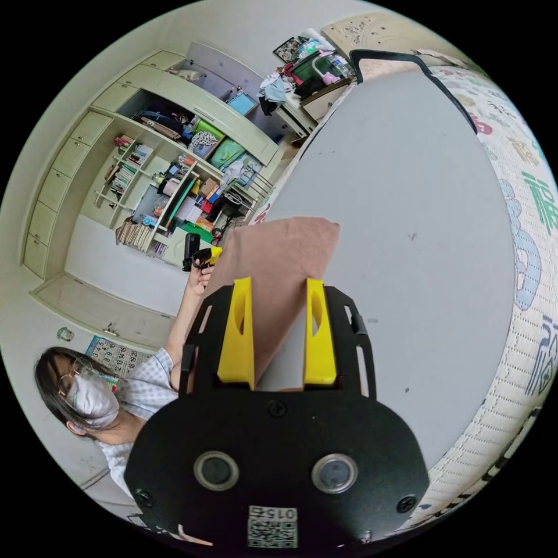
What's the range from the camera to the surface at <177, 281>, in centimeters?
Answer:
244.3
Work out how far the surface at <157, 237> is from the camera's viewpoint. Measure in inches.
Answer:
64.9
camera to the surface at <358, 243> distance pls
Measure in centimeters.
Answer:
20.0
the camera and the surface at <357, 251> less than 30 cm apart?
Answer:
Yep.
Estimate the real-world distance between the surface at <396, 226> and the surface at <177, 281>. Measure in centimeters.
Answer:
295.3
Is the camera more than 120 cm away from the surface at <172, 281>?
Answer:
Yep.
